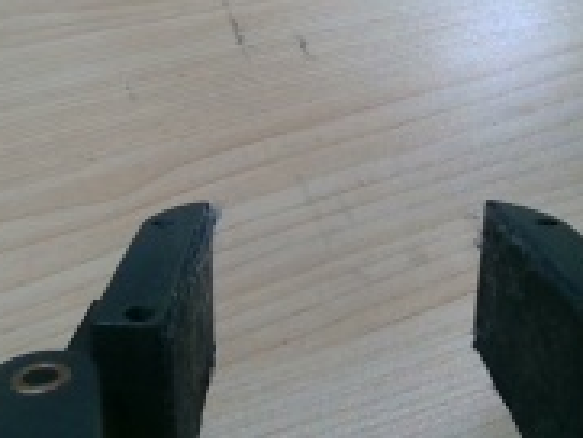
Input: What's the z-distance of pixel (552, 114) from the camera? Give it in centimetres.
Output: 22.2 centimetres
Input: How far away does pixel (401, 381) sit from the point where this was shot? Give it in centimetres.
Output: 16.5 centimetres
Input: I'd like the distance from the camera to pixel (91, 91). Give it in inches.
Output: 9.6 inches
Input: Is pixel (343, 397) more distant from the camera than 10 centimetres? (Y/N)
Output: Y
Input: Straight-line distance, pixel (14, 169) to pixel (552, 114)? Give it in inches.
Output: 6.7 inches
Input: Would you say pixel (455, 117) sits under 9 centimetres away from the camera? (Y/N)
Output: N
